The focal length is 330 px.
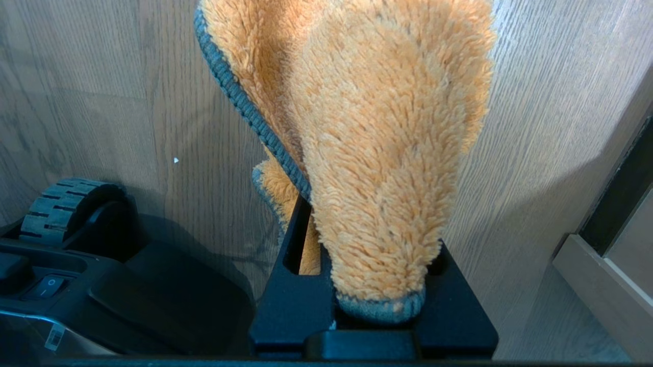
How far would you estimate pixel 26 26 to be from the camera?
1.286ft

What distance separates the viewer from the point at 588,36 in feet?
1.199

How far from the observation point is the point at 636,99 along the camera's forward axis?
1.284 ft

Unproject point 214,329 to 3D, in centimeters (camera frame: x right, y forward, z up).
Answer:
(-14.3, 41.6, -18.8)

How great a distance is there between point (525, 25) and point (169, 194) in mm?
513

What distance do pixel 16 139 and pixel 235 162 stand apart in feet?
1.034

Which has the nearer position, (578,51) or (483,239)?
(578,51)

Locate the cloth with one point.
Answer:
(377, 142)

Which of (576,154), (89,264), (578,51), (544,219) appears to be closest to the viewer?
(89,264)

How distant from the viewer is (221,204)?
0.489 metres

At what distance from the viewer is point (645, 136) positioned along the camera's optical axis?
1.317ft

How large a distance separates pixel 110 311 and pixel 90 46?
31.7 cm

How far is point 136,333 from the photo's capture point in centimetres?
30.6

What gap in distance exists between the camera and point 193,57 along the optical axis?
0.397 m

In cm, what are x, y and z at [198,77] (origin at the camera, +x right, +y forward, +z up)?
(-15.9, 40.8, 13.2)

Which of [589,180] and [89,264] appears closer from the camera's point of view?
[89,264]

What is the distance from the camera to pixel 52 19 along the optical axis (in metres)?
0.386

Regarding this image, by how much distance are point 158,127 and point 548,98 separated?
504mm
